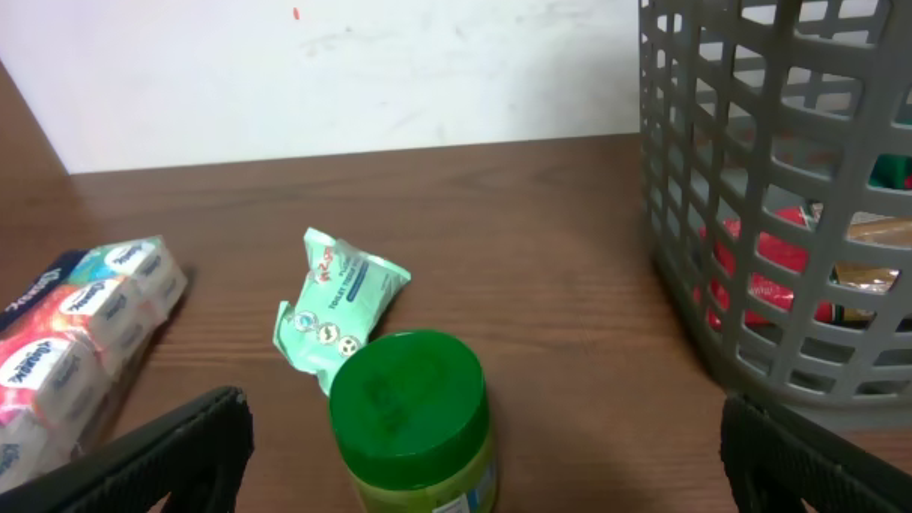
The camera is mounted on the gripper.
If the items were listed from top to bottom as they appear in the image, would the mint-green sachet near <337, 304> come before the green-lidded jar? Format: JSON Answer: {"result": "yes"}
If the lens is focused on the green-lidded jar, should I tell the photographer to turn the focus nearer or farther to sharpen the mint-green sachet near <337, 304>? Format: JSON Answer: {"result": "farther"}
